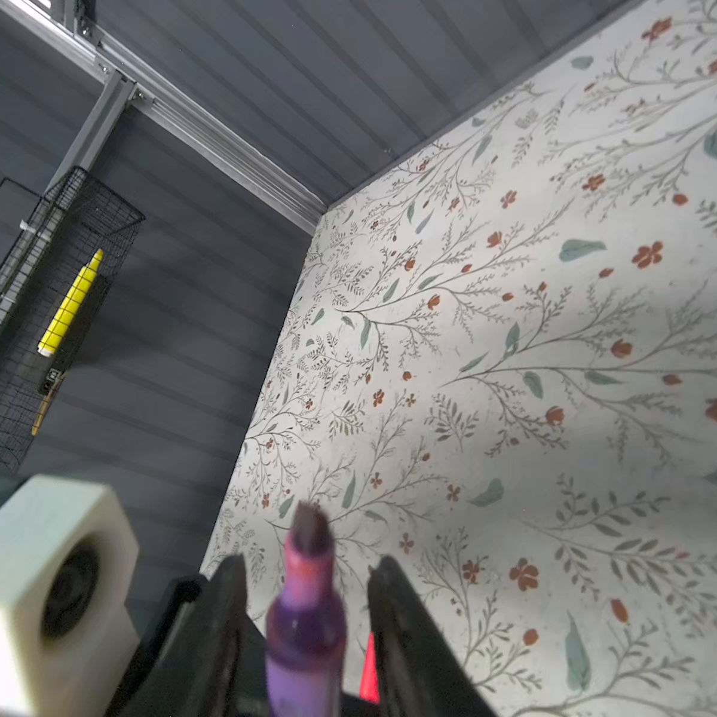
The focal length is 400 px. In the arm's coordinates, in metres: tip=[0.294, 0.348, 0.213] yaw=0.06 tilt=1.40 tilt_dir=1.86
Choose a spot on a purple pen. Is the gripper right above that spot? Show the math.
Purple pen: at (308, 619)
Where the gripper would land: (660, 685)
Gap right in the picture ≈ 0.018 m, after correcting for the viewing angle (in raw pixels, the point is left of the landing spot)
Gap up in the picture ≈ -0.013 m, after correcting for the viewing angle (in raw pixels, the point is above the landing spot)
Picture right, in the arm's axes = (cos(yaw), sin(yaw)) = (cos(0.06), sin(0.06)) = (0.998, 0.060)
Picture up, in the arm's axes = (-sin(yaw), cos(yaw)) = (-0.060, 0.998)
Move = gap right · picture right + gap up · picture up = 0.018 · (0.998, 0.060) + (-0.013) · (-0.060, 0.998) = (0.019, -0.012) m
Goal = tip + move = (0.294, 0.348) + (0.019, -0.012) = (0.313, 0.336) m
Length of the move = √(0.019² + (-0.012)²) = 0.022 m
Lined up (within 0.02 m)? 0.022 ≥ 0.02, so no
